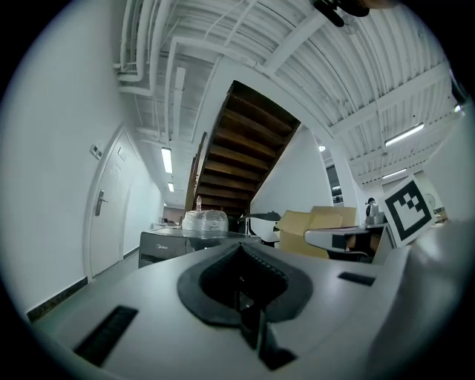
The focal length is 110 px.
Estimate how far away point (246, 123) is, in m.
1.43
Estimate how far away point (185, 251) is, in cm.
40.1
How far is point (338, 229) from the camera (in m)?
0.12
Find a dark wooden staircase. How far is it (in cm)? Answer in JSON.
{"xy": [252, 148], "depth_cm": 169.4}
